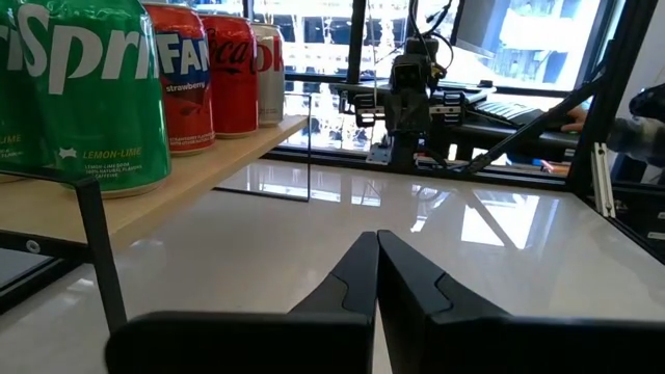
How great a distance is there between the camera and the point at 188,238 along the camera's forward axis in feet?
1.499

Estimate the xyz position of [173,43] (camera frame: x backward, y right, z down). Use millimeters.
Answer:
(-262, -128, -116)

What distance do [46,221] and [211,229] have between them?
0.291 meters

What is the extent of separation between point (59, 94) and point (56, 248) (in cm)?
8.6

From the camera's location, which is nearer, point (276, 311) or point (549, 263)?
point (276, 311)

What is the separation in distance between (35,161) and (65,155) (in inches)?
2.30

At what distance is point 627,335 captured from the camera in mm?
34

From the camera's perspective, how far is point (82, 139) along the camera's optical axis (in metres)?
0.194

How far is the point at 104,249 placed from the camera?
16.3cm

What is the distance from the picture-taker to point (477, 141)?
0.970 meters

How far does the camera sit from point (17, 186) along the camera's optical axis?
0.236 metres

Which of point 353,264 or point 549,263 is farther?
point 549,263

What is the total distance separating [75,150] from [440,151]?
3.230 feet

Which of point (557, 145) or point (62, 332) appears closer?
point (62, 332)

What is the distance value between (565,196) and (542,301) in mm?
396

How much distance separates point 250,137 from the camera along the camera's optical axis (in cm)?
38.6

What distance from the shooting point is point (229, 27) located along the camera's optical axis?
13.07 inches

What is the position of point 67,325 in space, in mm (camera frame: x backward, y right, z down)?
(-307, -247, 125)

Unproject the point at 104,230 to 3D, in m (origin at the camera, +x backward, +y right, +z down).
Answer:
(-0.163, -0.113, 0.019)

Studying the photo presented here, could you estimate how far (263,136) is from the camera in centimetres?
39.8

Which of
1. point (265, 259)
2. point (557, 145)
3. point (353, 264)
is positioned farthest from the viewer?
point (557, 145)

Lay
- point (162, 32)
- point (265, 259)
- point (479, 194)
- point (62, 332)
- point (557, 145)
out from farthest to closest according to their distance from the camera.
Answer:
point (557, 145) → point (479, 194) → point (265, 259) → point (62, 332) → point (162, 32)

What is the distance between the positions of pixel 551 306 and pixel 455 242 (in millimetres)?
144
